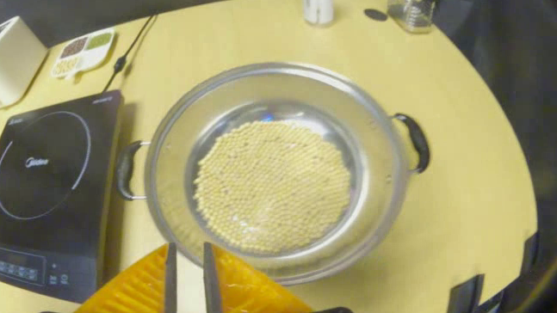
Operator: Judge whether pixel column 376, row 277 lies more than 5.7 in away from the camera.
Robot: yes
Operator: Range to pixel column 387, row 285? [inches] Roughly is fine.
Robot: roughly 11 in
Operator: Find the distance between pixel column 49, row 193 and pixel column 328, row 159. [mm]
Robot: roughly 376 mm
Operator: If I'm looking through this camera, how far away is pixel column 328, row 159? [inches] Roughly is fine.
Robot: roughly 14 in
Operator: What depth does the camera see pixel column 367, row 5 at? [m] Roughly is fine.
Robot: roughly 0.57 m
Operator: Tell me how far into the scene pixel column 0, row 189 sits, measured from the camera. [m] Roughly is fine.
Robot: roughly 0.26 m
